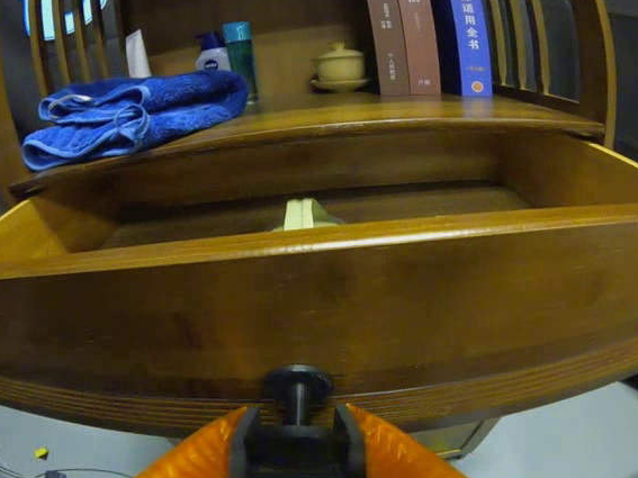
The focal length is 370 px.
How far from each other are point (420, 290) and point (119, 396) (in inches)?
6.25

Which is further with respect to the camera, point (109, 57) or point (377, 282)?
point (109, 57)

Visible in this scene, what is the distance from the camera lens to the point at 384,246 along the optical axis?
0.12m

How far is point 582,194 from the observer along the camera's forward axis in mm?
252

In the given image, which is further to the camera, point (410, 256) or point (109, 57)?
point (109, 57)

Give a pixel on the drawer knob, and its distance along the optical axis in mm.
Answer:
(297,387), 136 mm

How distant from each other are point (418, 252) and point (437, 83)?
13.87 inches

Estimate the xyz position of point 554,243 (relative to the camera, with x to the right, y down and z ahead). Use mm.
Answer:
(89, 0, 119)

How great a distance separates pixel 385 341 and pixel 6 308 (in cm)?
18.3

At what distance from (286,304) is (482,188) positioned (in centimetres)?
31.7

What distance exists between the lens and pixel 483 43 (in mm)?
333

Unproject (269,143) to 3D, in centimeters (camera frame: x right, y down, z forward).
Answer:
(-3.3, -7.5, 24.3)

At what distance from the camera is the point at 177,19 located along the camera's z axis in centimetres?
45.4

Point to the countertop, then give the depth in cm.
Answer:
(403, 116), 24.5 cm

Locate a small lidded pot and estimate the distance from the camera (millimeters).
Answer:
(341,65), 426 millimeters

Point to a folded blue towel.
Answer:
(134, 118)

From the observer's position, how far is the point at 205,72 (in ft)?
1.01

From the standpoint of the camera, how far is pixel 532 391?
0.14 meters

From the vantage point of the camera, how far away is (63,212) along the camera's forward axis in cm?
29.5

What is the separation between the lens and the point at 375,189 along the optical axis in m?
0.38

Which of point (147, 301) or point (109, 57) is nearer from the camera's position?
point (147, 301)

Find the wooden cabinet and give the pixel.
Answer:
(291, 146)
